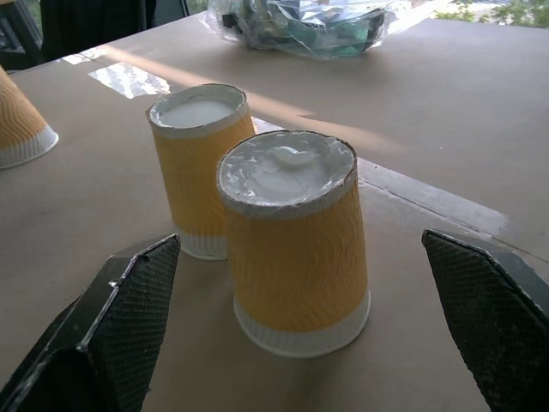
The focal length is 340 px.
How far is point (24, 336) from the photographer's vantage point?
185 millimetres

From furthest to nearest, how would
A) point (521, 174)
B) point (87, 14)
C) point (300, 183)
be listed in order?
point (87, 14) > point (521, 174) > point (300, 183)

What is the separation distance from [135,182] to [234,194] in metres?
0.189

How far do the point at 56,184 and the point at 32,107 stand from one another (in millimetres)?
93

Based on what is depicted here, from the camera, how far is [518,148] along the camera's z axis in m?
0.253

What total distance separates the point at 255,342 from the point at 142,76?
43.1 cm

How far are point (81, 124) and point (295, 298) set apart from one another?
1.173 ft

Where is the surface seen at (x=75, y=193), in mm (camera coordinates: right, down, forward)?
(-164, -10, 283)

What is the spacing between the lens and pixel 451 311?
0.287 feet

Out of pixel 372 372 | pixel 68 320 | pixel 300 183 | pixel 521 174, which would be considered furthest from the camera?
pixel 521 174

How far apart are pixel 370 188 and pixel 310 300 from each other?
5.03 inches

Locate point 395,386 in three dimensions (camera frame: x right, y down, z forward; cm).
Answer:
(5.3, 7.7, 14.3)

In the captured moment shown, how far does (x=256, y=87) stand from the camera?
1.304 feet

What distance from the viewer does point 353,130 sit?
302mm

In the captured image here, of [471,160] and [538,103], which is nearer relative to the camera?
[471,160]

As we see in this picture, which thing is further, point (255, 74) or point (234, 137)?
point (255, 74)

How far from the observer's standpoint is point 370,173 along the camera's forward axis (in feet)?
0.828

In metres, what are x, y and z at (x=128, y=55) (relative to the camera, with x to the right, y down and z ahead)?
(-0.237, -0.252, 0.563)

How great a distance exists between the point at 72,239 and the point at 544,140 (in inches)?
14.13

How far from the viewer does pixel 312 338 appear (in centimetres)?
15.1

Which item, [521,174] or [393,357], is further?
[521,174]

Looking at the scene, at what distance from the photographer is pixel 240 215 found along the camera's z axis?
0.122 m

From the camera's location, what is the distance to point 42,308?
198mm
